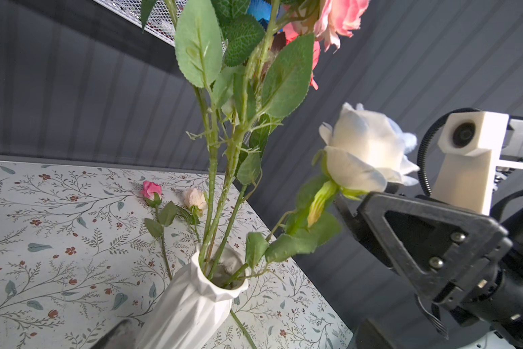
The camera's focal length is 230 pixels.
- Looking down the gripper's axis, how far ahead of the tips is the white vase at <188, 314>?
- 11 centimetres.
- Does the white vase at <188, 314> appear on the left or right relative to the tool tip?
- Left.
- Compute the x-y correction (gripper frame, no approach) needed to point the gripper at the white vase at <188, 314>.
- Left 6 centimetres; down 12 centimetres.
